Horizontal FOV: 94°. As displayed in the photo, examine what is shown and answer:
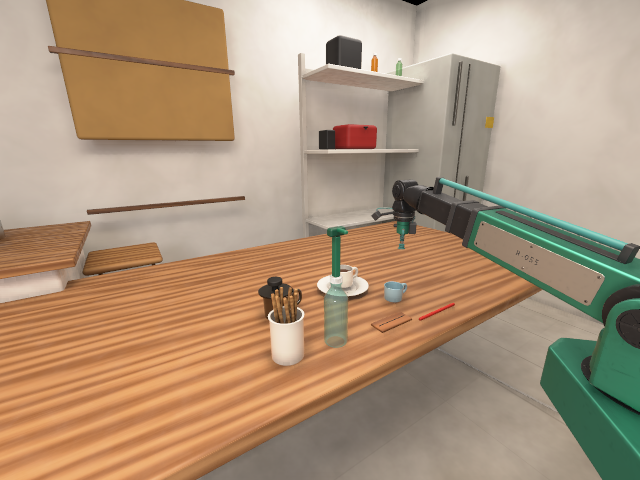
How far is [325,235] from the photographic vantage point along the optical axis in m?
1.910

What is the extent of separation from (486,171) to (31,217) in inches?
137.65

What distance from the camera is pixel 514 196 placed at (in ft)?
8.517

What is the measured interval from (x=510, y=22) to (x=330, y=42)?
5.078 ft

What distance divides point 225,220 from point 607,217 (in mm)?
2865

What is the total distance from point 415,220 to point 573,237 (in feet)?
7.164

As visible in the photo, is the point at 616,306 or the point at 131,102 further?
the point at 131,102

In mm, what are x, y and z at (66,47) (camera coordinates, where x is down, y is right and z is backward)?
(-1065, -1402, -1650)

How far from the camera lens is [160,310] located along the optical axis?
1.019 m

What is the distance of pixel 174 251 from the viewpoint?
2.361 metres

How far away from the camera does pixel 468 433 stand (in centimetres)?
138.7

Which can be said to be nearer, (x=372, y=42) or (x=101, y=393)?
(x=101, y=393)

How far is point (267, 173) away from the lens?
8.623 feet

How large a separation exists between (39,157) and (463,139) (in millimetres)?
2995

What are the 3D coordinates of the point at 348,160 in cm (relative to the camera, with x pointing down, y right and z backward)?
(-70.8, 25.4, -265.6)

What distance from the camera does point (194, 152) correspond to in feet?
7.459

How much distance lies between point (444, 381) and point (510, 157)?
6.510ft

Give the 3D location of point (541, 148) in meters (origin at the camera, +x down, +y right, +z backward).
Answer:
(-0.728, 1.763, -2.373)

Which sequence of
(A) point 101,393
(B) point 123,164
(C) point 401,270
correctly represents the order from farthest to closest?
(B) point 123,164, (C) point 401,270, (A) point 101,393

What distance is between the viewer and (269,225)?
9.042ft

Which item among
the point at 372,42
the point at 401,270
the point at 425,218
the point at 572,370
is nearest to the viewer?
the point at 572,370

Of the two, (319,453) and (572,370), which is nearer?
(572,370)

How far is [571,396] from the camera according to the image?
1.636 ft
